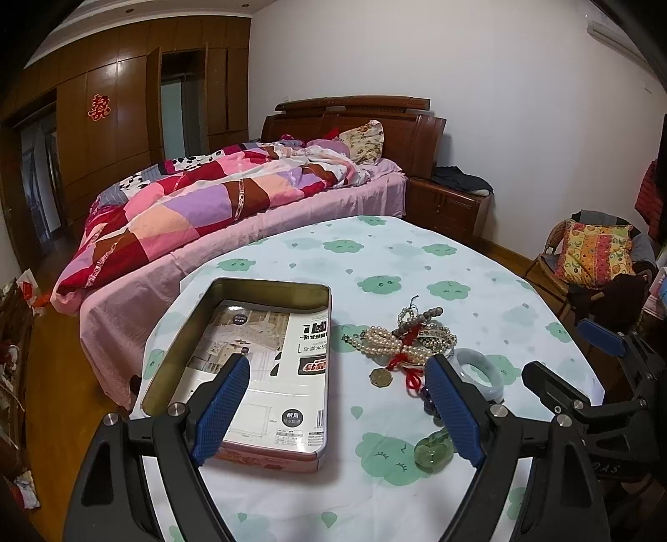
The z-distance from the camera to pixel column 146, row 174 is 1.39 m.
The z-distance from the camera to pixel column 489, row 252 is 1.70 m.
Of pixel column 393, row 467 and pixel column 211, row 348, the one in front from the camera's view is pixel column 393, row 467.
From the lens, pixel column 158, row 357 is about 0.24 m away.
